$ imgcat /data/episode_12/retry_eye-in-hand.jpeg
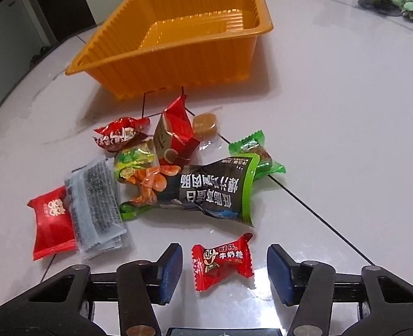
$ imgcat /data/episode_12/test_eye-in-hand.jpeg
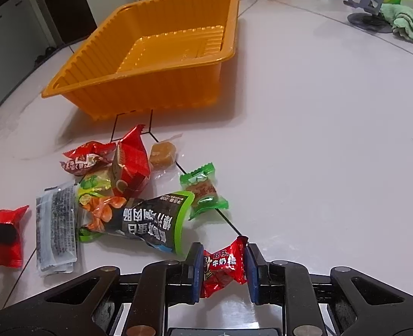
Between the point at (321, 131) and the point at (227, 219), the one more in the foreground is the point at (227, 219).
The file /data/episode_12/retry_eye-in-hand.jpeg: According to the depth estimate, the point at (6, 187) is eleven inches from the camera.
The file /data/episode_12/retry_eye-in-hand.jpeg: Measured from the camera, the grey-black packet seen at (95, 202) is eight inches away.
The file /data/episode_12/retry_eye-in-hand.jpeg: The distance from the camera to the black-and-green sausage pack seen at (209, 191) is seven inches.
